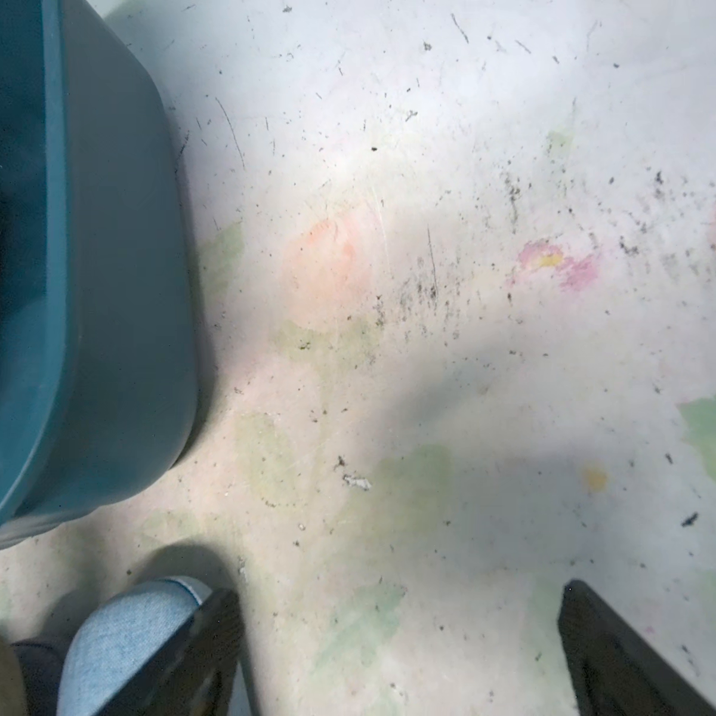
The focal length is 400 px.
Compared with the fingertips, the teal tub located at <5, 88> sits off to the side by 21.7 cm to the left.
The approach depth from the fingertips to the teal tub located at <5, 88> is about 20.3 cm.
